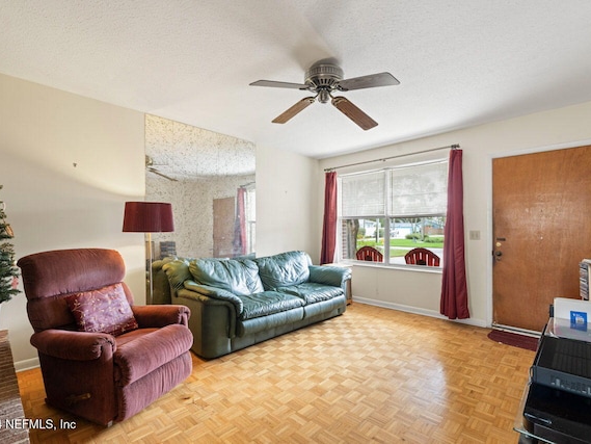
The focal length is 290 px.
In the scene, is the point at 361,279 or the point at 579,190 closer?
the point at 579,190

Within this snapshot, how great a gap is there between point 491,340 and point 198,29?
395 cm

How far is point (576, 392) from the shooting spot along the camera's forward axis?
2.92 ft

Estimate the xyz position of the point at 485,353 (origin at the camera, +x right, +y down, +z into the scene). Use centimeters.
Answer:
(187, 129, 284)

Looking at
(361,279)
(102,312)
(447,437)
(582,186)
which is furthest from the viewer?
(361,279)

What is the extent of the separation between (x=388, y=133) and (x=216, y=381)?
3.50 meters

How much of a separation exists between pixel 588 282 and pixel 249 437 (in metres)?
2.13

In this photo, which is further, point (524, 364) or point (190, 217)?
point (190, 217)

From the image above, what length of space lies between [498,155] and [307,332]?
3.12 m

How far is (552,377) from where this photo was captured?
3.08 feet

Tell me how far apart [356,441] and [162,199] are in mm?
2912

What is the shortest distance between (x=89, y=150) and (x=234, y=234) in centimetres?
185

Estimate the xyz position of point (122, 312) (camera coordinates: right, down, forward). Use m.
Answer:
(-1.34, 0.70, 2.24)

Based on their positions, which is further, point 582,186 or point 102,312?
point 582,186

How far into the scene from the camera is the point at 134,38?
1.94 meters

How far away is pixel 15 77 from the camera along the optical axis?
246 cm

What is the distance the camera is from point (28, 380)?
235cm

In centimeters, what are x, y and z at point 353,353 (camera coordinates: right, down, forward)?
(58, 130, 286)

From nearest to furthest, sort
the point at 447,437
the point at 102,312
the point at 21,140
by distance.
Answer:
the point at 447,437 → the point at 102,312 → the point at 21,140

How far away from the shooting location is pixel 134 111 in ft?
10.3

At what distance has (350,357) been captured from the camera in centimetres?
277

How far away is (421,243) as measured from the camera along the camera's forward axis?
4.23 metres

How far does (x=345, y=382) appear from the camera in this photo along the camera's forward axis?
7.62ft
